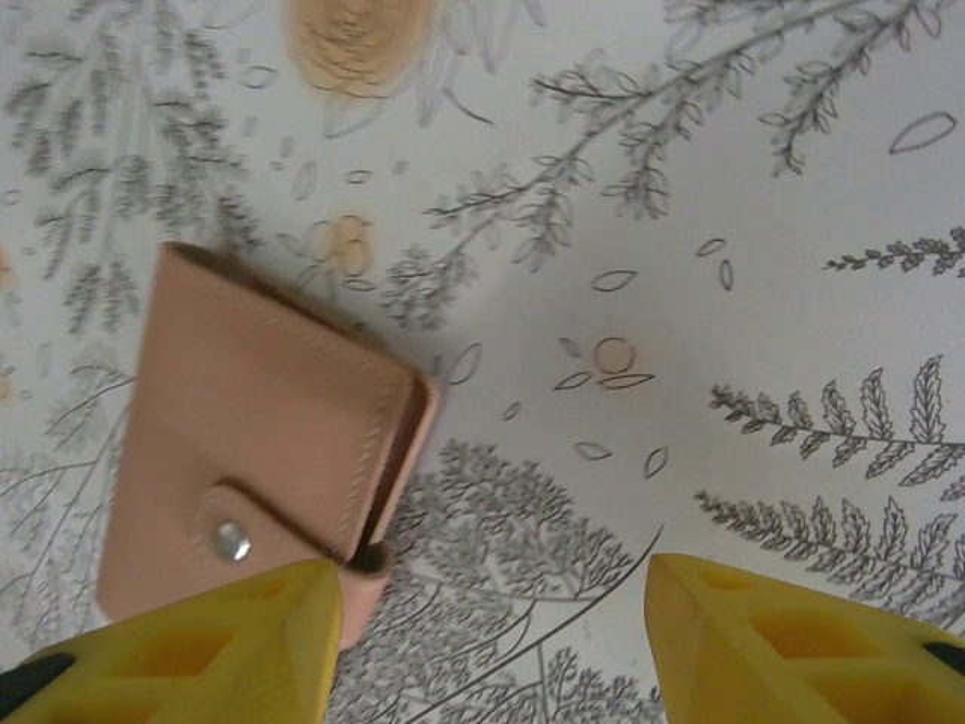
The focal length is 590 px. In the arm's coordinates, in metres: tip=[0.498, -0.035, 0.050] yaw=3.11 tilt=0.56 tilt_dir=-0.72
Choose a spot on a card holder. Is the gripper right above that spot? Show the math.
Card holder: pixel (273, 444)
Where the gripper would land: (558, 520)
Offset right in the picture ≈ -0.057 m
Offset up in the picture ≈ 0.015 m
Picture right, in the arm's axes = (cos(yaw), sin(yaw)) = (cos(3.11), sin(3.11)) = (-1.000, 0.032)
Picture up, in the arm's axes = (-sin(yaw), cos(yaw)) = (-0.032, -1.000)
Move = offset right * picture right + offset up * picture up = -0.057 * (-1.000, 0.032) + 0.015 * (-0.032, -1.000) = (0.057, -0.017) m
Target = tip + move = (0.498, -0.035) + (0.057, -0.017) = (0.555, -0.052) m
Distance to move = sqrt(0.057^2 + (-0.017)^2) = 0.059 m
Lined up (within 0.02 m)? 0.059 >= 0.02, so no
